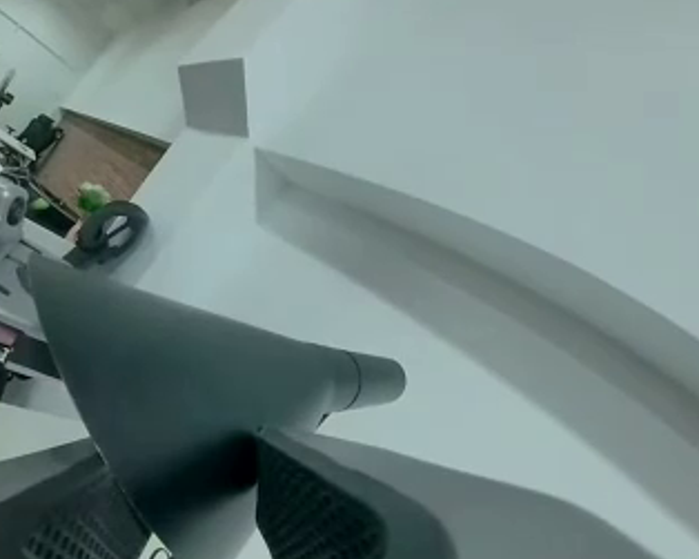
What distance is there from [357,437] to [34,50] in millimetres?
6938

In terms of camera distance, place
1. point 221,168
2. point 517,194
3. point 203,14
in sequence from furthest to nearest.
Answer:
point 203,14 → point 221,168 → point 517,194

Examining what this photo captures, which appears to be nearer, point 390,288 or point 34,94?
point 390,288

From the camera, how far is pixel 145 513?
0.074 m

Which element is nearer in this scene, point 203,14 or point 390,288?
point 390,288

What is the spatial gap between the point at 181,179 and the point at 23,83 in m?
6.095

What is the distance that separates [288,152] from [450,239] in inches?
15.76

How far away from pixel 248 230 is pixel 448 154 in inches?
21.89

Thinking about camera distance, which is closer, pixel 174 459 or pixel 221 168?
pixel 174 459

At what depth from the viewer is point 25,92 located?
11.080 feet

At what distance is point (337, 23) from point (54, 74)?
619.9cm

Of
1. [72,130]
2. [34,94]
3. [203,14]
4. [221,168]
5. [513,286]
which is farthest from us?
[34,94]

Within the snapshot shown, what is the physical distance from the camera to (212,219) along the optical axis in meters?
0.814

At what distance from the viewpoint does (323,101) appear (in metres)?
0.784

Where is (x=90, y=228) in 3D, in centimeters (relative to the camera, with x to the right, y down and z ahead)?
(-58.7, -12.1, 61.6)

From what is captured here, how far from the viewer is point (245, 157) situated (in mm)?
813

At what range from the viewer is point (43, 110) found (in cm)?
376.5

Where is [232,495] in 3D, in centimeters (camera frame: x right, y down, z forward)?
(-3.5, 7.6, 10.2)

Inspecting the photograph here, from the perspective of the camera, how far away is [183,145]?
932 mm

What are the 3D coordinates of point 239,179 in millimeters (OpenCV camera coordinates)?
(-274, -264, 826)

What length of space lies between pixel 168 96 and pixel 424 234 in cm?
147.6

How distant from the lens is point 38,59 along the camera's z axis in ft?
10.909

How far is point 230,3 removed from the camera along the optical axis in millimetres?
1705
